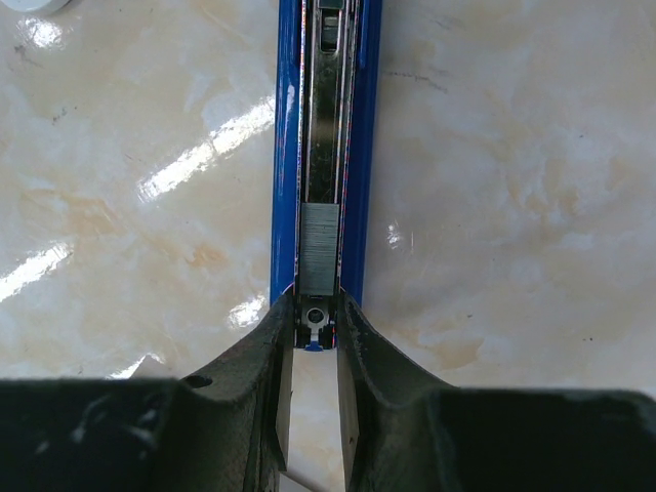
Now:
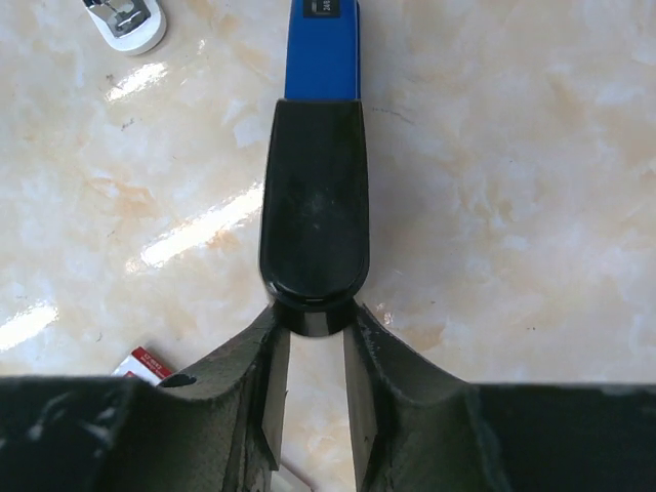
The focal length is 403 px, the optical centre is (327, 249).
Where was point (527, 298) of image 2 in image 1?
[586, 306]
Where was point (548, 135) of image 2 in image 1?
[638, 96]
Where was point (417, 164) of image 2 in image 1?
[452, 147]
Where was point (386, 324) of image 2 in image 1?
[413, 342]
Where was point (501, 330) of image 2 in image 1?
[551, 343]
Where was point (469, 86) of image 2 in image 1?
[529, 30]
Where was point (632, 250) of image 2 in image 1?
out of view
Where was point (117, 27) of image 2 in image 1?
out of view
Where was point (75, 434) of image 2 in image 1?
on the gripper
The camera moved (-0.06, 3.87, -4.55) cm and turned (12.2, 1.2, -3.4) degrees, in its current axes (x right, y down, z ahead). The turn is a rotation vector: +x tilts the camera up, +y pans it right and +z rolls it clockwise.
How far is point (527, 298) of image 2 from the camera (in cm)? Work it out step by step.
Match in image 1: (586, 306)
Lens distortion: small
With the camera's turn undone = (586, 306) rotated by (-12.2, -1.2, 3.4) degrees = (582, 412)
Disparity in y = 412 − 298 = 114 px
Pixels from centre = 412 − 249 = 163 px
Depth = (focal length × move down − pixels from centre × move ahead) / disparity = (403 × 3.87 − 163 × (-4.55)) / 114 = (1559.61 − (-741.65)) / 114 = 2301.26 / 114 = 20.2 cm
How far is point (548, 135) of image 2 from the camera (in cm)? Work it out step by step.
Match in image 1: (638, 96)
Lens distortion: small
With the camera's turn undone = (638, 96) rotated by (-12.2, -1.2, 3.4) degrees = (615, 206)
Disparity in y = 206 − 135 = 71 px
Pixels from centre = 206 − 249 = -43 px
Depth = (focal length × move down − pixels from centre × move ahead) / disparity = (403 × 3.87 − (-43) × (-4.55)) / 71 = (1559.61 − 195.65) / 71 = 1363.96 / 71 = 19.2 cm
